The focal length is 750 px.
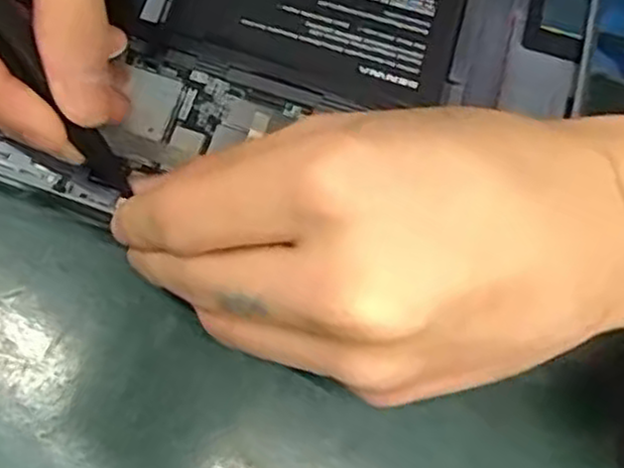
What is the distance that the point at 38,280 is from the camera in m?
0.25

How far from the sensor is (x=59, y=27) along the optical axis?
0.19 metres

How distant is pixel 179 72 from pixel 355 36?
0.06 m

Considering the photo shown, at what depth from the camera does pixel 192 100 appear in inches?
9.82

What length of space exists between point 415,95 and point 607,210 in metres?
0.08

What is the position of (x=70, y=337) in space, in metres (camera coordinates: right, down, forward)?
(-0.081, 0.035, 0.247)

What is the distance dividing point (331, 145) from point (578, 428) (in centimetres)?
13.9

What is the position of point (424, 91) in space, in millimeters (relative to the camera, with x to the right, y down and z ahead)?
(37, -49, 262)

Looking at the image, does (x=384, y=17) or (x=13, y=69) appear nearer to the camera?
(x=13, y=69)

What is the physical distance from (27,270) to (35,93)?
0.08 metres

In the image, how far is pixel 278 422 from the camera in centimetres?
25.3

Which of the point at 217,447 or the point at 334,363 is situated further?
the point at 217,447

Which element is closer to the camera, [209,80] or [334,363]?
[334,363]

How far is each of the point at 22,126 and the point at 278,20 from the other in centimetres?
10.7

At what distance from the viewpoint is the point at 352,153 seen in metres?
0.17

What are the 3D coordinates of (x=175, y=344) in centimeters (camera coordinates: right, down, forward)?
(-4.6, 3.6, 25.3)

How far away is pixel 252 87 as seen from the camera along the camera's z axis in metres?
0.25

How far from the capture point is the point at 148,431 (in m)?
0.24

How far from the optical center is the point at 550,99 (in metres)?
0.27

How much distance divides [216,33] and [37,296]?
4.36 inches

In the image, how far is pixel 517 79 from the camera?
0.881 ft
